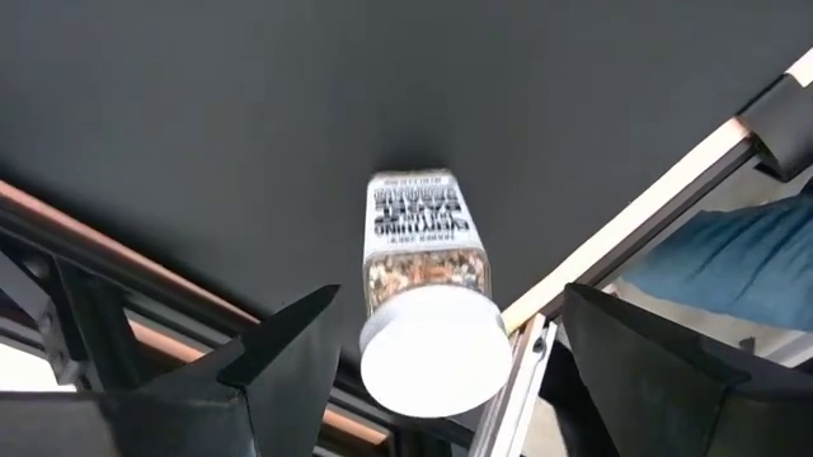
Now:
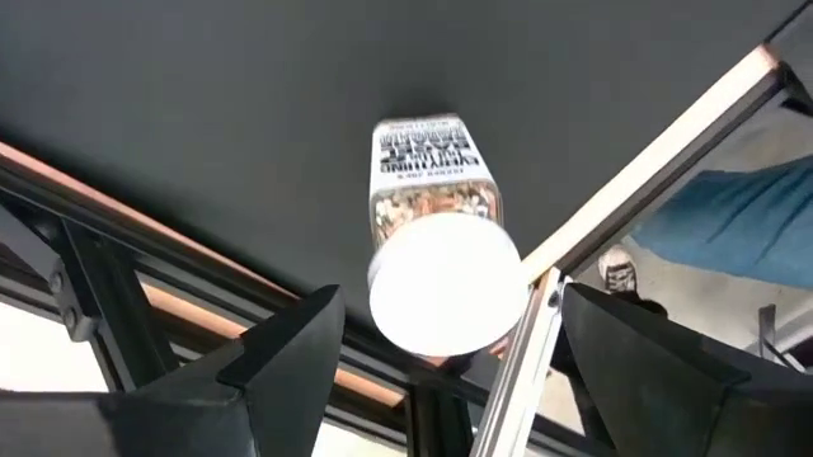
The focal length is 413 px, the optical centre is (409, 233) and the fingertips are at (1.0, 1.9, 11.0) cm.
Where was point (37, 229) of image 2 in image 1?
[28, 267]
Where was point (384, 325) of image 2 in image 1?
[373, 390]
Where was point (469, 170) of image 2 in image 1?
[459, 237]
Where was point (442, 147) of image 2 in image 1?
[434, 208]
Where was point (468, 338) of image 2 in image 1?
[454, 399]
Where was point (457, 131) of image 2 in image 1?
[450, 190]
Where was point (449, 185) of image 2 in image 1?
[440, 254]
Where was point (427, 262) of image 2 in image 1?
[417, 332]
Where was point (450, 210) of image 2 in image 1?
[440, 279]
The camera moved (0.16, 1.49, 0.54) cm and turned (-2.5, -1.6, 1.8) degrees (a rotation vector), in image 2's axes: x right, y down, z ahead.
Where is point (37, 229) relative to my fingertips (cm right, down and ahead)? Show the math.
Same point in image 1: (28, 267)
Lens distortion: small
With the camera's turn undone = (28, 267) rotated by (2.5, 1.6, -1.8) degrees = (51, 260)
Shift in y = 260 - 229 = 31 px
Pixels from centre = 260 - 233 = 27 px
Depth = (focal length * move down - pixels from centre * move ahead) / shift = (413 * 1.49 - 27 * 0.54) / 31 = (615.37 - 14.58) / 31 = 600.79 / 31 = 19.4 cm
Right of the camera ~ -17.7 cm
Down from the camera ~ -0.2 cm
Offset = (right, down, depth) - fingertips = (-17.7, -0.2, 19.4) - (1.0, 1.9, 11.0) = (-18.7, -2.1, 8.4) cm
If I closed now, would that point be between the fingertips? no
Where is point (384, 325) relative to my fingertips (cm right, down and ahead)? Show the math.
Same point in image 1: (373, 390)
Lens distortion: small
With the camera's turn undone = (373, 390) rotated by (2.5, 1.6, -1.8) degrees = (390, 370)
Shift in y = 370 - 325 = 45 px
Pixels from centre = 370 - 233 = 137 px
Depth = (focal length * move down - pixels from centre * move ahead) / shift = (413 * 1.49 - 137 * 0.54) / 45 = (615.37 - 73.98) / 45 = 541.39 / 45 = 12.0 cm
Right of the camera = (x - centre x) * depth / focal length = (384 - 409) * 12.0 / 413 = -0.7 cm
Down from the camera = (y - centre y) * depth / focal length = (325 - 233) * 12.0 / 413 = 2.7 cm
Offset = (right, down, depth) - fingertips = (-0.7, 2.7, 12.0) - (1.0, 1.9, 11.0) = (-1.7, 0.8, 1.0) cm
If I closed now, would that point be between the fingertips? maybe
